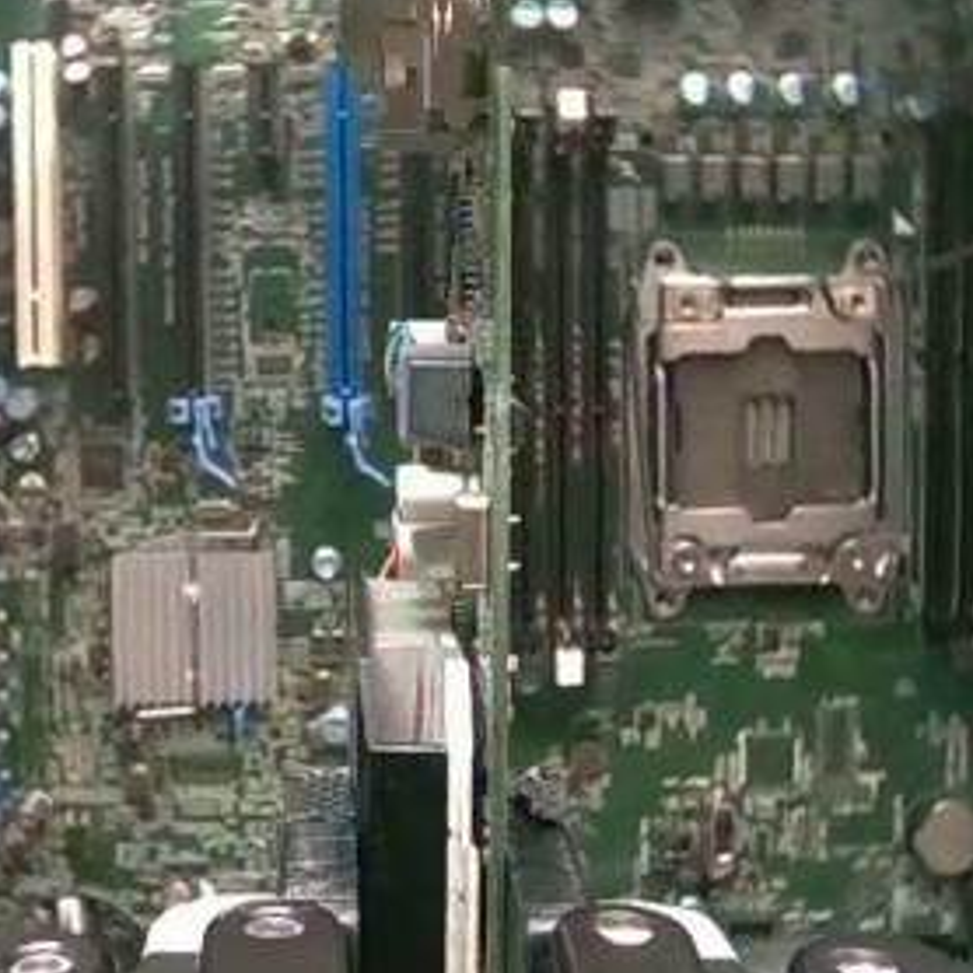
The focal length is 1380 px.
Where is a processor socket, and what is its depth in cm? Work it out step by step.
Location: (768, 376)
Edge pixels: (764, 279), (769, 587)
Apparent size = sqrt((769 - 764)**2 + (587 - 279)**2) = 308 px
True size ~ 8.4 cm
Distance = focal length * true size / apparent size = 1380 * 8.4 / 308 = 37.6 cm
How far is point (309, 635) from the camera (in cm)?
37.9
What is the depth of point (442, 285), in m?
0.38
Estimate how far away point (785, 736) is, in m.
0.38
